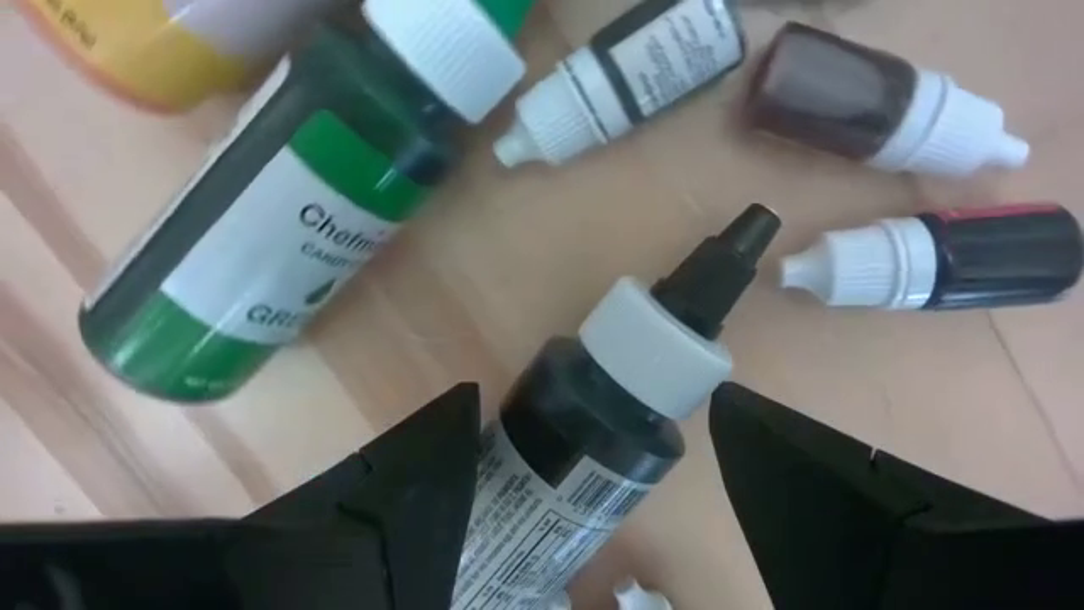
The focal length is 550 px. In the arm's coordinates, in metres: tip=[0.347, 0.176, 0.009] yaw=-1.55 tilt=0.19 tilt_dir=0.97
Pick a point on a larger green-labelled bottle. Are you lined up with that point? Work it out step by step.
Larger green-labelled bottle: pixel (329, 161)
Spot straight below the gripper: (596, 401)
Error right in the image ≈ -0.044 m
Error up in the image ≈ 0.046 m
Image right, in the arm's axes = (cos(yaw), sin(yaw)) = (cos(-1.55), sin(-1.55)) = (0.021, -1.000)
Image up, in the arm's axes = (-sin(yaw), cos(yaw)) = (1.000, 0.021)
Move = error right × image right + error up × image up = -0.044 × (0.021, -1.000) + 0.046 × (1.000, 0.021) = (0.045, 0.045) m
Target = tip + move = (0.347, 0.176) + (0.045, 0.045) = (0.392, 0.221) m
Distance to move = √(0.045² + 0.045²) = 0.064 m
Lined up (within 0.02 m)? 0.064 ≥ 0.02, so no
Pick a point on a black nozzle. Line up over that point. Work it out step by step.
Black nozzle: pixel (698, 293)
Spot straight below the gripper: (596, 401)
Error right in the image ≈ 0.017 m
Error up in the image ≈ 0.024 m
Image right, in the arm's axes = (cos(yaw), sin(yaw)) = (cos(-1.55), sin(-1.55)) = (0.021, -1.000)
Image up, in the arm's axes = (-sin(yaw), cos(yaw)) = (1.000, 0.021)
Move = error right × image right + error up × image up = 0.017 × (0.021, -1.000) + 0.024 × (1.000, 0.021) = (0.024, -0.016) m
Target = tip + move = (0.347, 0.176) + (0.024, -0.016) = (0.371, 0.160) m
Distance to move = √(0.024² + (-0.016)²) = 0.029 m
Already lined up (within 0.02 m)? 0.029 ≥ 0.02, so no
